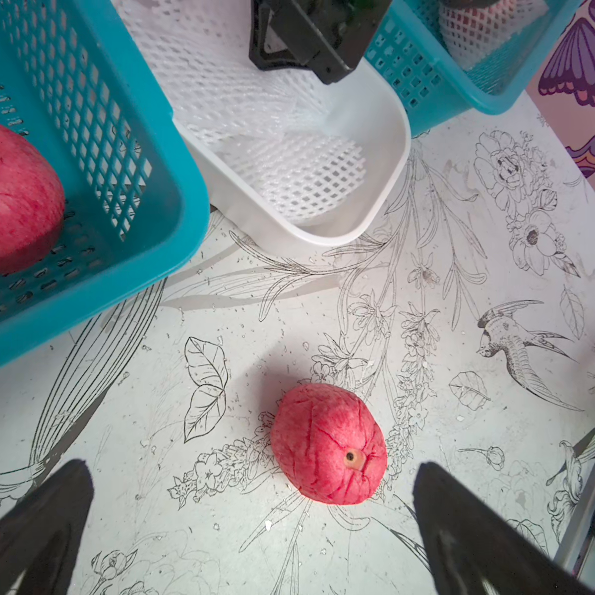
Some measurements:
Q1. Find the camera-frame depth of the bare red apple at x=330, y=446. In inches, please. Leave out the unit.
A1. 7.6

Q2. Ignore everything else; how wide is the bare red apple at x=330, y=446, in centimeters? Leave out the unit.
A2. 7.3

